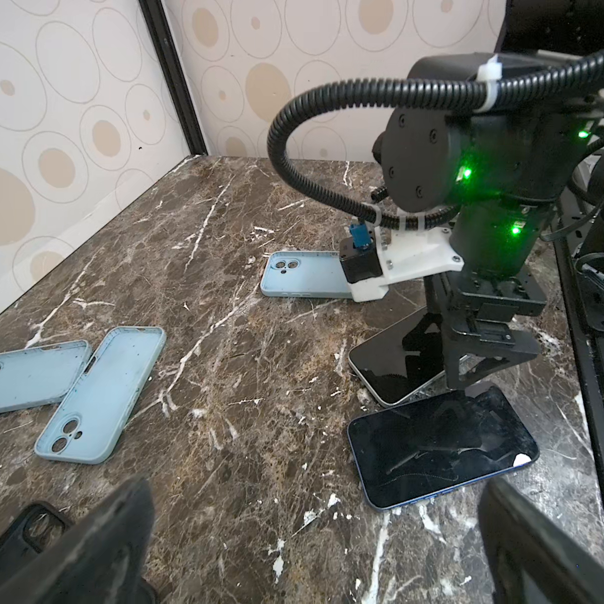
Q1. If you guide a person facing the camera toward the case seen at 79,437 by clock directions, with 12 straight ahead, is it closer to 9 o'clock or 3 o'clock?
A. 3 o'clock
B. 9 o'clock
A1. A

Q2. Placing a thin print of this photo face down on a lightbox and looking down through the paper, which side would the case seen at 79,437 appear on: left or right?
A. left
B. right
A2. B

